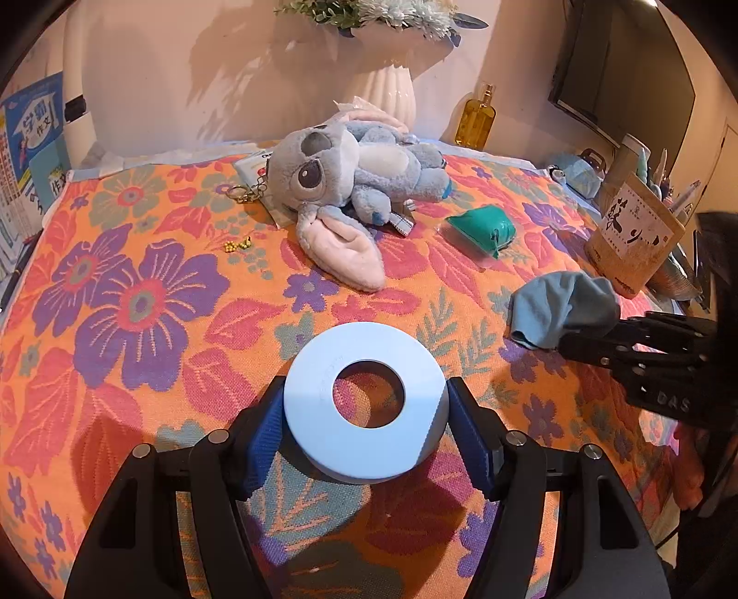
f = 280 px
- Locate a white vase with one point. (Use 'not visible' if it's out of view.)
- (388, 90)
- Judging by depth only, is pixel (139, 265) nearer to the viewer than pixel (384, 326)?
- no
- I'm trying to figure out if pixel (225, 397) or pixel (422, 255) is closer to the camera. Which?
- pixel (225, 397)
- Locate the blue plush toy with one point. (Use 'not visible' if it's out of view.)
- (351, 180)
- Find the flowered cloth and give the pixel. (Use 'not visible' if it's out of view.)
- (139, 323)
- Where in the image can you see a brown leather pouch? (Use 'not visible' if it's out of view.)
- not visible
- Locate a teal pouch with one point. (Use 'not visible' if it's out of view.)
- (482, 228)
